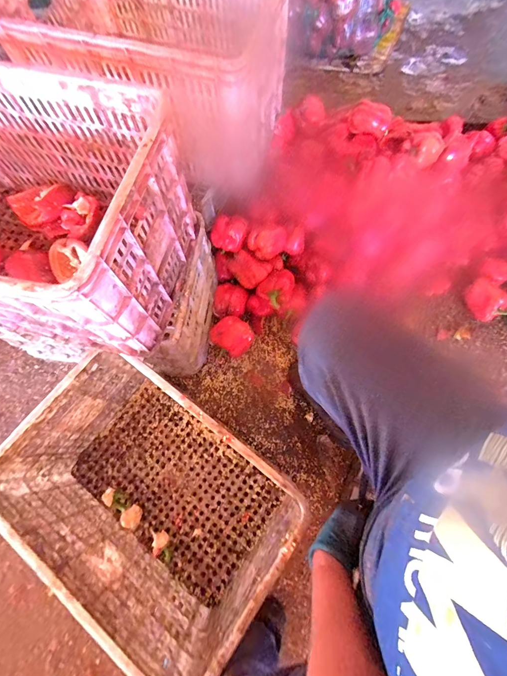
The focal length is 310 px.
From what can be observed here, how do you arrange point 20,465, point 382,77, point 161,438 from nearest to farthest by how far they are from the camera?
point 20,465
point 161,438
point 382,77

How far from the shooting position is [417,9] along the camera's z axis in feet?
4.451

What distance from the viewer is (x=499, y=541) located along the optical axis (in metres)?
0.192

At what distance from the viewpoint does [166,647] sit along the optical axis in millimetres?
544

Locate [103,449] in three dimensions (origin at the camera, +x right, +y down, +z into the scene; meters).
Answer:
(-0.392, 0.290, 0.834)

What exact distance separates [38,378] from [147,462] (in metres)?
0.404

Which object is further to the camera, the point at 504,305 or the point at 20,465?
the point at 504,305

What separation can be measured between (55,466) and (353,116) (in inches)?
47.13

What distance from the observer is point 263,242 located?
82.8 cm

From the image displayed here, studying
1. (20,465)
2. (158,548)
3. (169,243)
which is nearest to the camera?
(169,243)

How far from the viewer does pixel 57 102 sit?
0.509m

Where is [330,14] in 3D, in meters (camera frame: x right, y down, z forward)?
(0.287, -1.202, 1.139)

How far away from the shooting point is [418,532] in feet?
0.944

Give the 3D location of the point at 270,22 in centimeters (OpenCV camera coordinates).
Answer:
(3.6, -63.9, 62.4)

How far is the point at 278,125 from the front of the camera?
870 mm

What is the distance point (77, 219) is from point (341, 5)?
4.097 ft

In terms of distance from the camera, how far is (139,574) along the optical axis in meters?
0.654

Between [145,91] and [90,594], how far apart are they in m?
0.800

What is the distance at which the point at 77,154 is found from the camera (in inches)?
23.95

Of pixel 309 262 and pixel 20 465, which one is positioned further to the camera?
pixel 309 262

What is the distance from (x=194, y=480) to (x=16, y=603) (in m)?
0.456

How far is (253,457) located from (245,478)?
0.906 ft

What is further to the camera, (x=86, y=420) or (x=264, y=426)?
(x=264, y=426)
